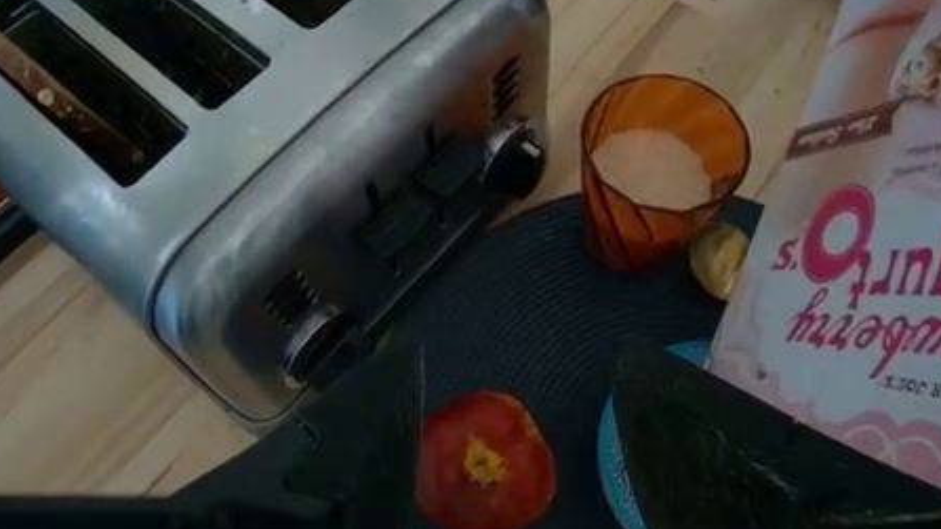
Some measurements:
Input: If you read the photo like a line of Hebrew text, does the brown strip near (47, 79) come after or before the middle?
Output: after
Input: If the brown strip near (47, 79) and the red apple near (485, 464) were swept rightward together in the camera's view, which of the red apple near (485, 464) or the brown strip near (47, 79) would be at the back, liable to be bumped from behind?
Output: the brown strip
